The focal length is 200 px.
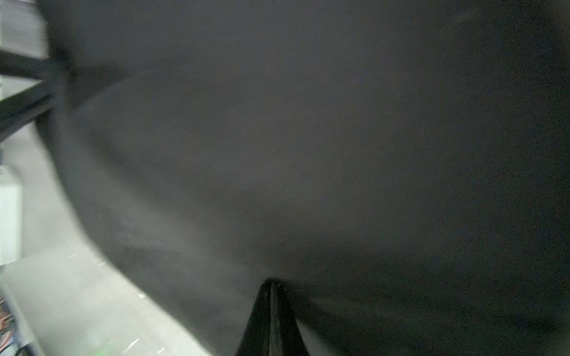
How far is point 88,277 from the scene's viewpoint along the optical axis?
0.227 meters

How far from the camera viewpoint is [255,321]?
0.240ft

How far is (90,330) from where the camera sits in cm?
23.7

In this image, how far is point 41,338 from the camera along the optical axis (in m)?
0.326

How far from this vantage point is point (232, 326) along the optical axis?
13.5 cm

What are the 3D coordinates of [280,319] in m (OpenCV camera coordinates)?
(0.002, 0.049, 0.074)

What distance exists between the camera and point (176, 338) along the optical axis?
0.164 meters

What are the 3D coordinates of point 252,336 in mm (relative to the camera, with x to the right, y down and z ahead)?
(-8, 49, 67)

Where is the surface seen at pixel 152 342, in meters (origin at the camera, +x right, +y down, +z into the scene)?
(-0.111, 0.137, 0.180)

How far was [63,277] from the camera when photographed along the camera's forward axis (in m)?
0.261

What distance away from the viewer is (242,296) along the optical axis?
0.126 m

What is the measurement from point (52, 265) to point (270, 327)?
0.375 m

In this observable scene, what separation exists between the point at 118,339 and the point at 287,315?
0.787 ft

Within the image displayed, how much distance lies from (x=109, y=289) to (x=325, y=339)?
0.733 feet

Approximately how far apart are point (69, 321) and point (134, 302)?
0.177 metres

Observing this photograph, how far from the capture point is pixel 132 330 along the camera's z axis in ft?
0.634
